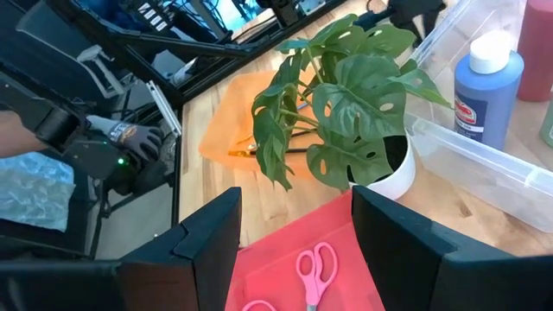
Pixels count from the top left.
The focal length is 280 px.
Operator: how far do the fingers have to go forward to get to the green bottle near (546, 130)
1) 85.8 cm 2) 41.6 cm 3) 20.2 cm 4) 9.8 cm
Robot: 3
Operator: Side offset from my fingertips to the green bottle near (546, 130)?
1) right 28.9 cm 2) left 28.9 cm
Robot: 1
